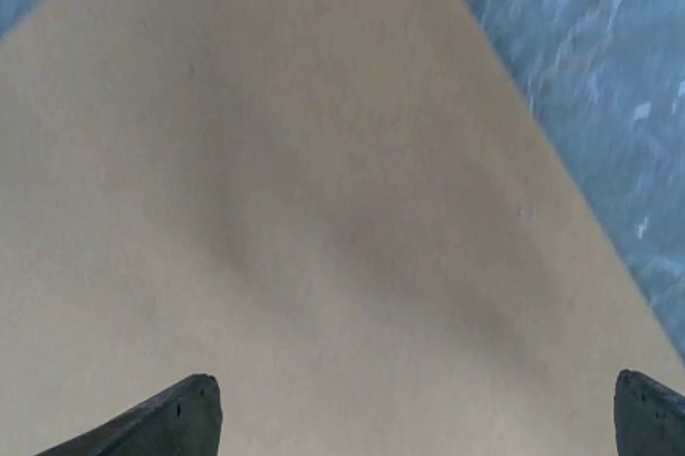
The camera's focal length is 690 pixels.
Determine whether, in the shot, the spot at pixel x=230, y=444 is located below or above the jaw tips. below
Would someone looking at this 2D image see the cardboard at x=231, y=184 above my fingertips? yes
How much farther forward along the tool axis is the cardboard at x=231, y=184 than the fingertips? 5.0 centimeters
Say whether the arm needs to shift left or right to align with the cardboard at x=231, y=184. left
